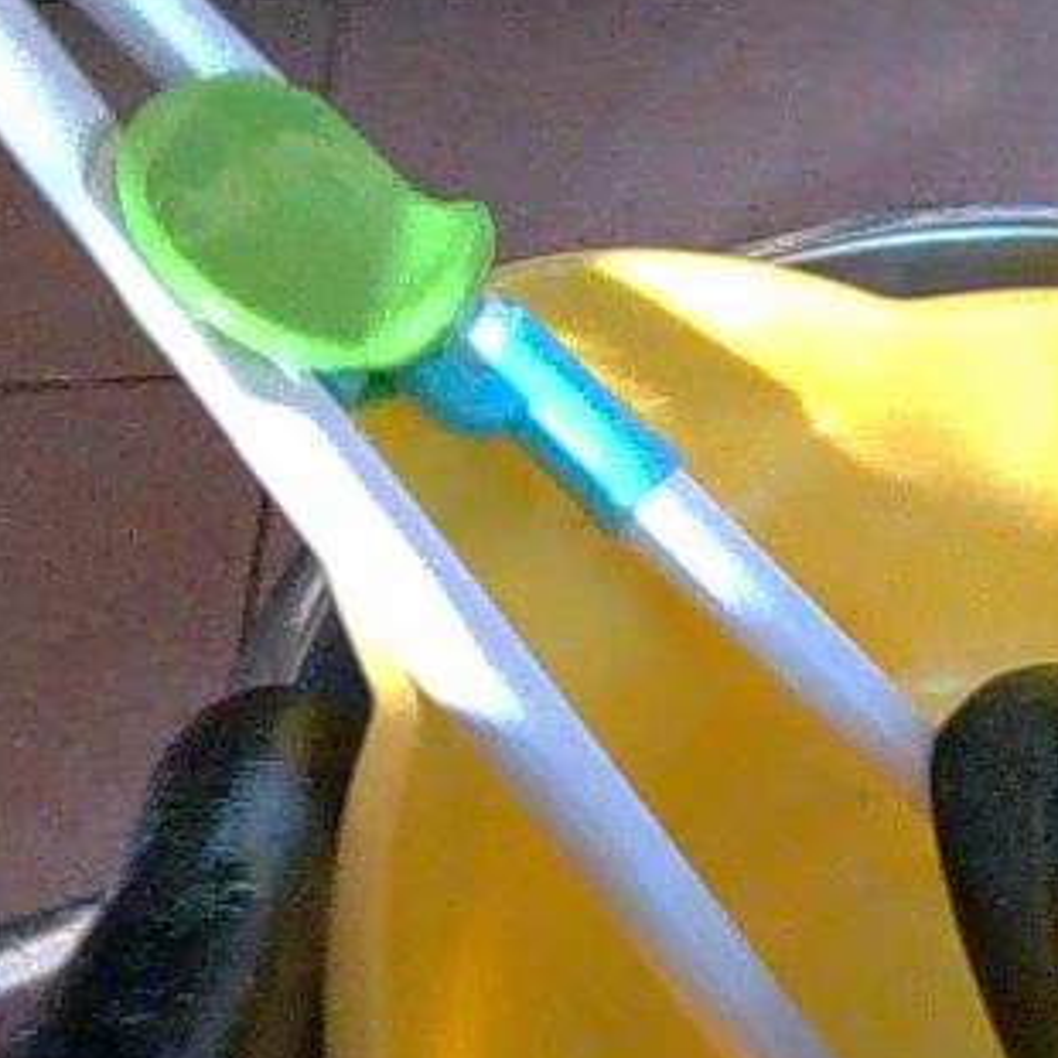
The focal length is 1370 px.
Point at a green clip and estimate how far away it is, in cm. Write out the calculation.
Pixel: (295, 226)
Edge pixels: (128, 123), (453, 336)
Size in pixels = sqrt((453 - 128)^2 + (336 - 123)^2) = 389 px
Actual size: about 3.0 cm
Distance from the camera = focal length * actual size / size in pixels = 1370 * 3.0 / 389 = 10.6 cm
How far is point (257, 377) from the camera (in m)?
0.10
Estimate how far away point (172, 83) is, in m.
0.12
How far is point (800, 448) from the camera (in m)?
0.13
